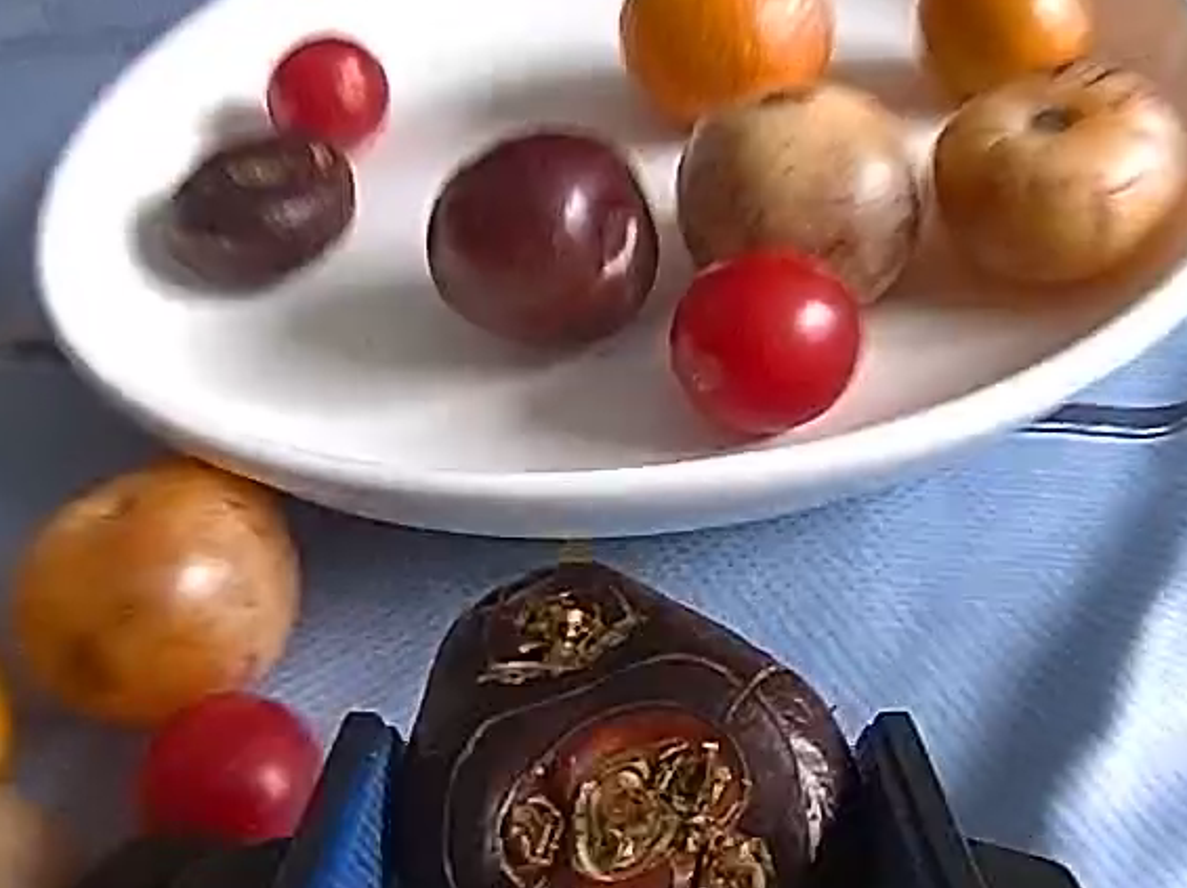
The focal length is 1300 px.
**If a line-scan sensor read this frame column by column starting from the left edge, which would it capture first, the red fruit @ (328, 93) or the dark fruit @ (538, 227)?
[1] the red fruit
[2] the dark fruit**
1

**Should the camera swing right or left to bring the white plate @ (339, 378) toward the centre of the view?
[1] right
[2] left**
2

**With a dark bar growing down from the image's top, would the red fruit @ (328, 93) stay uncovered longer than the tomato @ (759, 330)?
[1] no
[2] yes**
1

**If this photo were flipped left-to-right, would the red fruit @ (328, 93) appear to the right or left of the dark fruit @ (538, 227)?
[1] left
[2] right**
2

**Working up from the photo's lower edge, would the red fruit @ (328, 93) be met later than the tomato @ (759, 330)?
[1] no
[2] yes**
2

